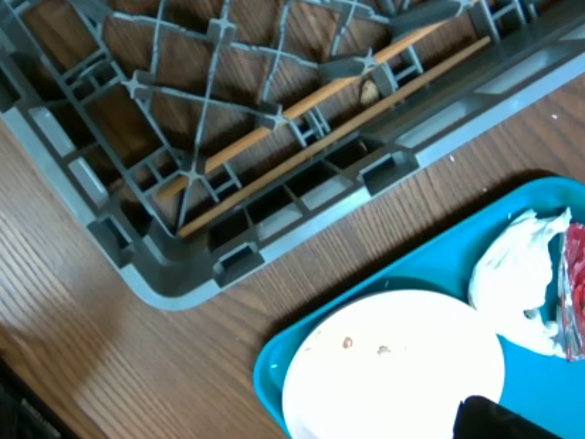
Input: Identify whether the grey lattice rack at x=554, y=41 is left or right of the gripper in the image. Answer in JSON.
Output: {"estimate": "right"}
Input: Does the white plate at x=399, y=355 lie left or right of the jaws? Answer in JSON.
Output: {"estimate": "right"}
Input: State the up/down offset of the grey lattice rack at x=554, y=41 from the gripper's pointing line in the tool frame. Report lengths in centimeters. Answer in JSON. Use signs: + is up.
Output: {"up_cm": 6.5}
